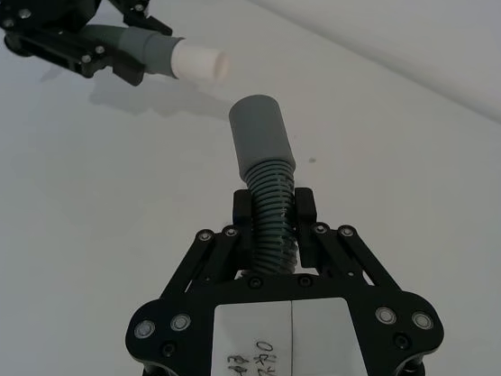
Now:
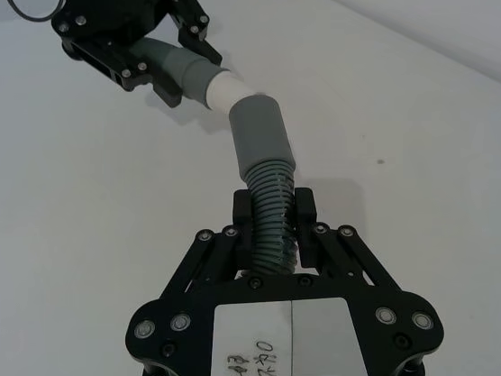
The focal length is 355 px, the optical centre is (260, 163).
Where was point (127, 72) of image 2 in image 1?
moved
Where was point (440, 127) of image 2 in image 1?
[359, 125]
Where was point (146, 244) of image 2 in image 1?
[71, 261]
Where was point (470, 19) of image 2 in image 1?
[381, 25]
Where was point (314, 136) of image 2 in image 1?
hidden
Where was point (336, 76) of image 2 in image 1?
[262, 79]
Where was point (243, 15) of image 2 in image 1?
[167, 18]
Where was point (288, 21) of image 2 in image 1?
[213, 24]
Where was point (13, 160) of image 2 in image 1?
out of view
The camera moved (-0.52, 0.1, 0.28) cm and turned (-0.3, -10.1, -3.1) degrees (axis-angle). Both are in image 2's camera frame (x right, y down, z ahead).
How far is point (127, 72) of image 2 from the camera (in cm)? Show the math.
Match in image 1: it moved, so can't triangulate
Estimated depth ≈ 20.0 cm
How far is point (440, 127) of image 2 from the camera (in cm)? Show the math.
Match in image 1: (359, 125)
Lens distortion: small
Without the rotation = (359, 125) rotated by (0.3, 10.1, 3.1) degrees = (433, 128)
Shift in x = 433 − 440 = -7 px, too small to triangulate
Estimated depth ≈ 29.1 cm
